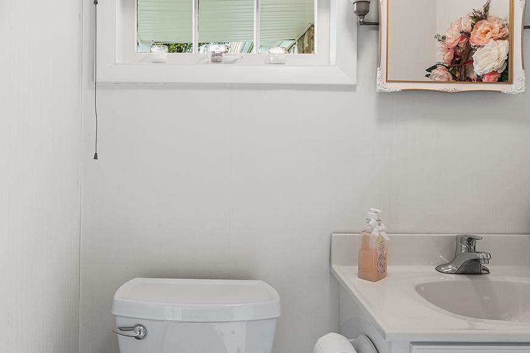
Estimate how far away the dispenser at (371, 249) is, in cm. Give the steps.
Endpoints: (374, 208), (371, 281)
Real size ≈ 21.6 cm
Apparent size = sqrt((374 - 371)^2 + (281 - 208)^2) = 73 px
Focal length ≈ 450 px
Distance = focal length * real size / apparent size = 450 * 21.6 / 73 = 133.2 cm
